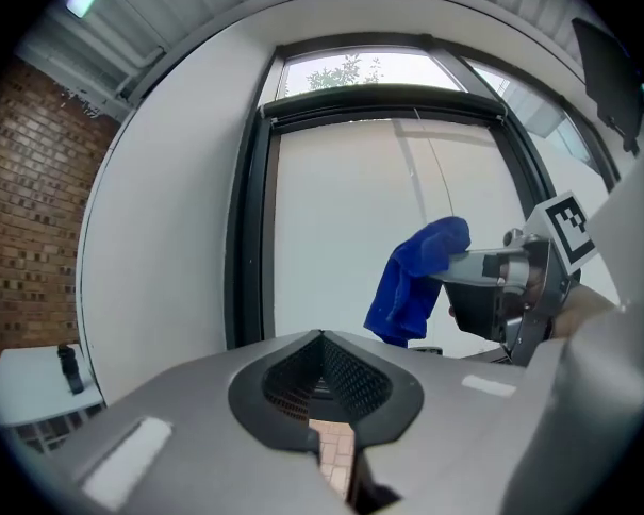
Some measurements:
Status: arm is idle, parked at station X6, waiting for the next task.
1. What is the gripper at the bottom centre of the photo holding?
Nothing
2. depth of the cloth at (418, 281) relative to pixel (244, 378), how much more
Estimated 3.7in.
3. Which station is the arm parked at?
The arm is parked at station X6.
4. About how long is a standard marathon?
A marathon is about 42.2 kilometres long.
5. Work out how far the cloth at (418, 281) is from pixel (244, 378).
About 6.3in, straight-line.
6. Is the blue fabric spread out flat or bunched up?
Bunched up and hanging
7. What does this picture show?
A wide-angle view from a gripper shows a blue cloth held by another gripper on the right, in front of a large dark-framed window with white panels, with a brick wall and a white table off to the left.
